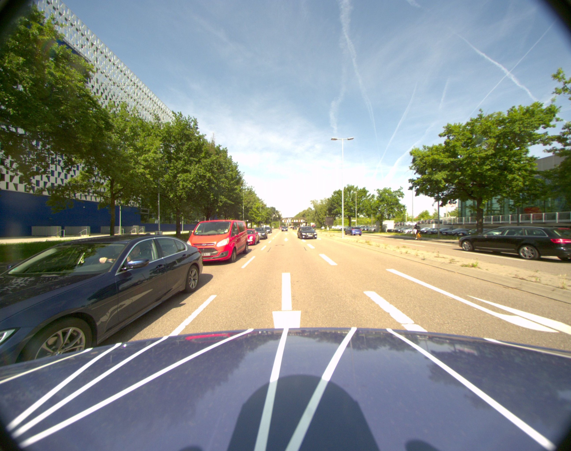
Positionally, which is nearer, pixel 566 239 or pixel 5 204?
pixel 566 239

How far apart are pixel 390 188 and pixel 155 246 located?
41.2 m

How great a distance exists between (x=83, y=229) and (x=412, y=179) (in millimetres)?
42219

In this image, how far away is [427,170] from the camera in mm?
20623

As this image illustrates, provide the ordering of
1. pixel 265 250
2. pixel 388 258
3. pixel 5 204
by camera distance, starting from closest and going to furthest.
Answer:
pixel 388 258 → pixel 265 250 → pixel 5 204

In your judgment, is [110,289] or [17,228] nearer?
[110,289]

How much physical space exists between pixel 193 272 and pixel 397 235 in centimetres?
3294

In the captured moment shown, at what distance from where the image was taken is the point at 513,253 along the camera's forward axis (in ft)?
29.9

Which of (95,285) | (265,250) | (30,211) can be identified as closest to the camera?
(95,285)

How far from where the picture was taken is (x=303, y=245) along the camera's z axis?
54.8 feet

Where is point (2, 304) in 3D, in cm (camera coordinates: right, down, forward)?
(-302, 82, 213)

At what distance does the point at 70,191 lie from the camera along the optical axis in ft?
51.5

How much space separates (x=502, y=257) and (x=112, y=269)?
15673 millimetres

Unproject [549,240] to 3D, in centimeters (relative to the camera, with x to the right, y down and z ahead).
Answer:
(1044, 49, 796)

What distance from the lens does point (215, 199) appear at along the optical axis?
89.2 ft

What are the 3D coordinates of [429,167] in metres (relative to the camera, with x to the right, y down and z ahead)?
(13.30, -5.56, 18.69)

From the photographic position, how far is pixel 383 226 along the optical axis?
43977mm

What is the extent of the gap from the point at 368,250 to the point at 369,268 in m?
5.21

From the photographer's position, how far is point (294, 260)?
31.8 ft

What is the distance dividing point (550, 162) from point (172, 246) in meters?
47.2

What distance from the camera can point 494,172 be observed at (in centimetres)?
1900

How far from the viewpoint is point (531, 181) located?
1474cm
